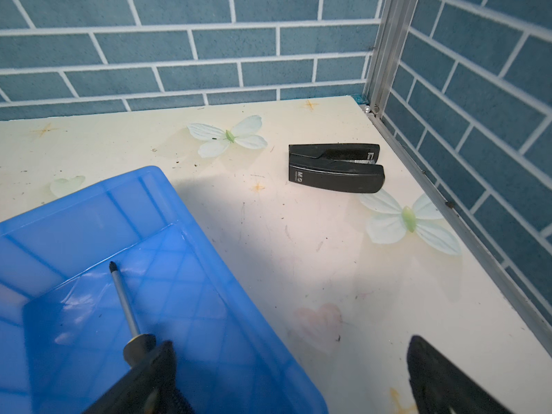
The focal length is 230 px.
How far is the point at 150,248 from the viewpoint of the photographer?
207mm

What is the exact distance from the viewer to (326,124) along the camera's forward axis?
343 mm

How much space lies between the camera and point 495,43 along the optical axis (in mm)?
228

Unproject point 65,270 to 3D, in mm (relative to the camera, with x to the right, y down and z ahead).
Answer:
(-161, 46, 184)

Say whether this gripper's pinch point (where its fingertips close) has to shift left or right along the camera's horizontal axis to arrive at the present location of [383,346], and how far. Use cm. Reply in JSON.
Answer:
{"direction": "right", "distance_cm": 7.2}

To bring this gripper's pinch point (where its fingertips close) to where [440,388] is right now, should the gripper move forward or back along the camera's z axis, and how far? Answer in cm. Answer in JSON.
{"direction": "back", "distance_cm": 2.2}

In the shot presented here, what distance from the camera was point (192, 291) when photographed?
0.600 ft

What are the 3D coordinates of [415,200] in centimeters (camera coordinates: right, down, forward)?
(15.3, -0.6, 24.7)

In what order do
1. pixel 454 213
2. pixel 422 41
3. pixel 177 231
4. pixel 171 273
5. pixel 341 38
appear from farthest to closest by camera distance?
1. pixel 341 38
2. pixel 422 41
3. pixel 454 213
4. pixel 177 231
5. pixel 171 273

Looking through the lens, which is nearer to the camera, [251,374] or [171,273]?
[251,374]

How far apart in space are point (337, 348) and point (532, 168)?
238mm

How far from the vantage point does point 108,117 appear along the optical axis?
1.185 feet

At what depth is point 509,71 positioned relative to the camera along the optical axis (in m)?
0.217

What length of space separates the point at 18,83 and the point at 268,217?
1.370ft

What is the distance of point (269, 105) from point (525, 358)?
38.4 centimetres

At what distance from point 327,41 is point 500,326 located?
39.6 cm

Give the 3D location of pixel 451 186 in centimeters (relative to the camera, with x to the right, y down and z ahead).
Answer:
(23.6, -2.5, 30.4)

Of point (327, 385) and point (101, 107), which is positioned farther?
point (101, 107)

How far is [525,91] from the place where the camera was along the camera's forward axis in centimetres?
20.6

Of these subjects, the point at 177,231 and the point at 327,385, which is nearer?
the point at 327,385

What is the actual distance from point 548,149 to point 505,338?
0.158 metres

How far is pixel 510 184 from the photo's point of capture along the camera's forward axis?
229 millimetres

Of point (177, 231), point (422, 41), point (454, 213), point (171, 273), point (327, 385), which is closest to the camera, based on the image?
point (327, 385)

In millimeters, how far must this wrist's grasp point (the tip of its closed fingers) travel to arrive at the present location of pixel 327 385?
81

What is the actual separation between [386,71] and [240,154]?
0.951 feet

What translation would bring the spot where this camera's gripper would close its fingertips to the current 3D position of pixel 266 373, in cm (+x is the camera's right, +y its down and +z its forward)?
(-0.9, 4.7, 5.3)

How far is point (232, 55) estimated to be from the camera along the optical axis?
1.186 ft
